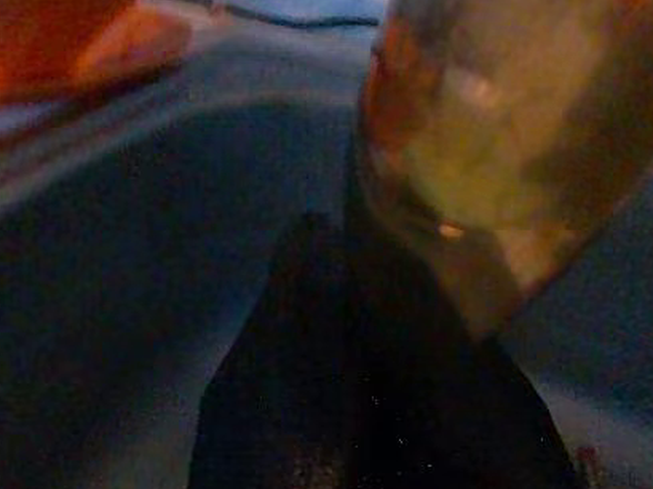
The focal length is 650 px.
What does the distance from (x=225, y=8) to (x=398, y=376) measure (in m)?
0.418

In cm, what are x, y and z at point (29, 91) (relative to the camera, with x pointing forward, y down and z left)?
(26.8, -6.6, 12.9)

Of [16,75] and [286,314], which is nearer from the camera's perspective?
[286,314]

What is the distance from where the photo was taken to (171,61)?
13.81 inches

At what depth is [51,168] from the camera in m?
0.242

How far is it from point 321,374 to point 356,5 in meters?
0.392

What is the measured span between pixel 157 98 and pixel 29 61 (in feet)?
0.227

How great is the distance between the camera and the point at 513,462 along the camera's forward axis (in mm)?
60

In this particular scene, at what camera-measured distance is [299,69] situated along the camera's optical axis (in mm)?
378

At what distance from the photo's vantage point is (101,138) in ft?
0.887

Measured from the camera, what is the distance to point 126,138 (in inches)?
10.88

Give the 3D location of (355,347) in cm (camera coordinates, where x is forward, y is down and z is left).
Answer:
(7.0, 1.1, -0.3)

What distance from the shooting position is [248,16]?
1.429ft

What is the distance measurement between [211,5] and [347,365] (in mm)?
421

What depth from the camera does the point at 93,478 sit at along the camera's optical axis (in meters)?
0.300

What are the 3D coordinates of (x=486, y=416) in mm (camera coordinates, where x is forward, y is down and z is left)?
(63, 16, -15)

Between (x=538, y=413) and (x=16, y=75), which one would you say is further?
(x=16, y=75)

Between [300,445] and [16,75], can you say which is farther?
[16,75]

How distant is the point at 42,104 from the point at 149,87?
2.33 inches

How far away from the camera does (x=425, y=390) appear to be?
0.066m
